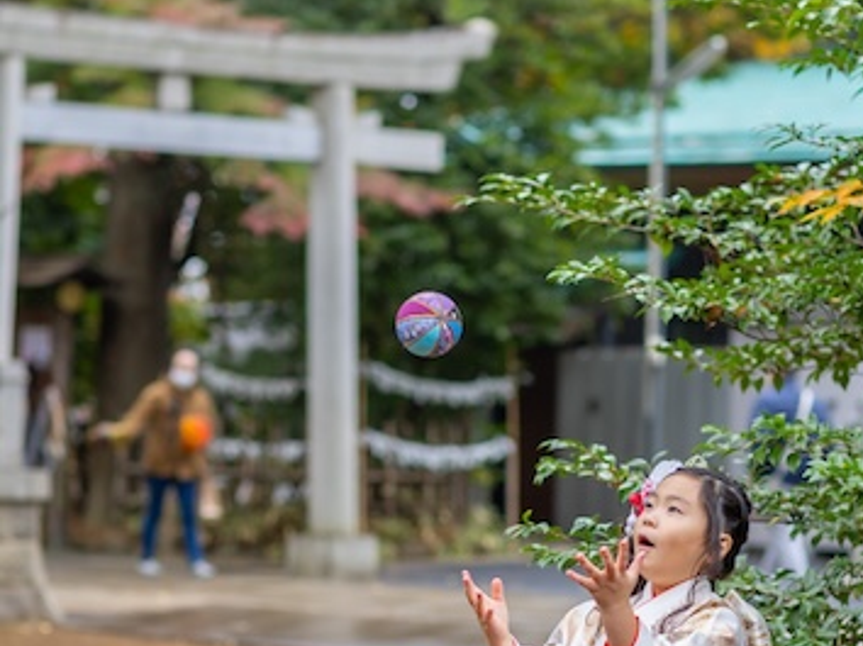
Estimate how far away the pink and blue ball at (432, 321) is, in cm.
551.6
